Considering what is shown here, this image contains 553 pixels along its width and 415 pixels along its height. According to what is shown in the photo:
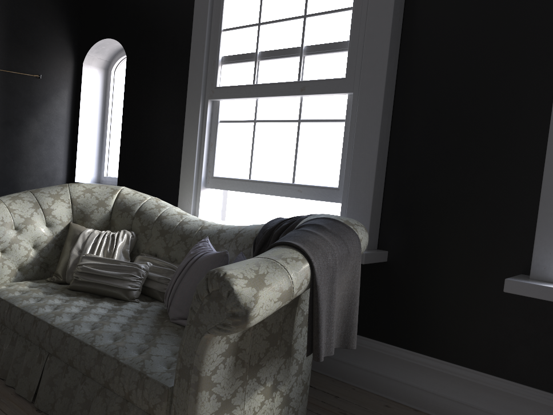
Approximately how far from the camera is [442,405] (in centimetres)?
293

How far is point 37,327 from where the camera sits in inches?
107

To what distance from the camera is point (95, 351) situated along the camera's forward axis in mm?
2351

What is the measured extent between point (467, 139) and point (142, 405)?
87.4 inches

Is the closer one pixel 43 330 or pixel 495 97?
pixel 43 330

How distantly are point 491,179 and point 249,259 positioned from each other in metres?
1.62

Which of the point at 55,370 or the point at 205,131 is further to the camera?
the point at 205,131

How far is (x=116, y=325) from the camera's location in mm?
2636

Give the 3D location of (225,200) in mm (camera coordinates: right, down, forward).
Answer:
(-461, -59, 4610)

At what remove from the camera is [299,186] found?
3.62m

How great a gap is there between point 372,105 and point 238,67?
50.8 inches

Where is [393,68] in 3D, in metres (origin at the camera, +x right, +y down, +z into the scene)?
(0.73, -0.86, 3.18)

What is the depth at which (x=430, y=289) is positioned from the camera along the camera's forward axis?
3.04 meters

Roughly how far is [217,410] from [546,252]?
1.77 meters

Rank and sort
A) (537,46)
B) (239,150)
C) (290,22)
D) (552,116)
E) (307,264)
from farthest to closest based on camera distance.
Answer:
1. (239,150)
2. (290,22)
3. (537,46)
4. (552,116)
5. (307,264)

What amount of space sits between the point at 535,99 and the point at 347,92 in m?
1.10

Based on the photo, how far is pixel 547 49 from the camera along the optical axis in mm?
2688

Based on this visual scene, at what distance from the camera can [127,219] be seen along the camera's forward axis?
3.76m

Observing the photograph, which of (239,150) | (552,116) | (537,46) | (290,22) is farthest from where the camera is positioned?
(239,150)

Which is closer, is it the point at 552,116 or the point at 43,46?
the point at 552,116

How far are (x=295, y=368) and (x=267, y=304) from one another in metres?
0.70

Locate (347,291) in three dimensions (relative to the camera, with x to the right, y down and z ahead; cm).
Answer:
(31, 37, 221)

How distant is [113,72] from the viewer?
19.0 ft
